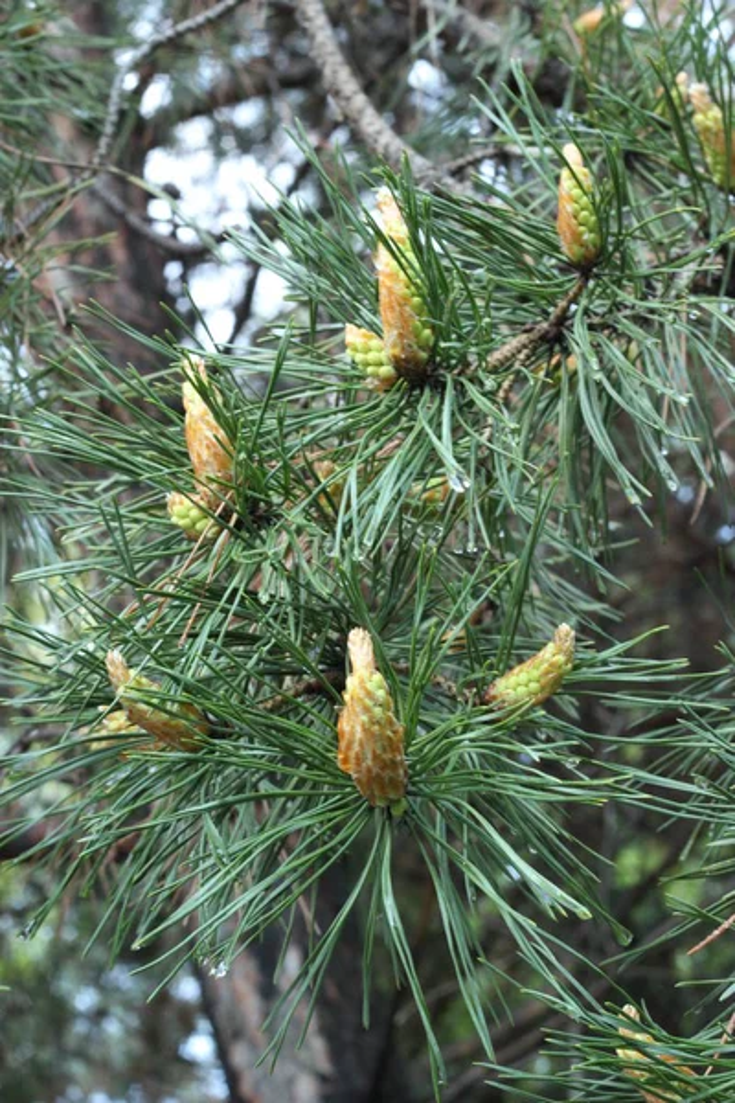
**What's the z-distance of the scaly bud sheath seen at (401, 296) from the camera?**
about 436 millimeters

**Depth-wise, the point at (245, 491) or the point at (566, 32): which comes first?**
the point at (245, 491)

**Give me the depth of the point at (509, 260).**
about 469 millimeters

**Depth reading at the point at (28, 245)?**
about 599 millimeters

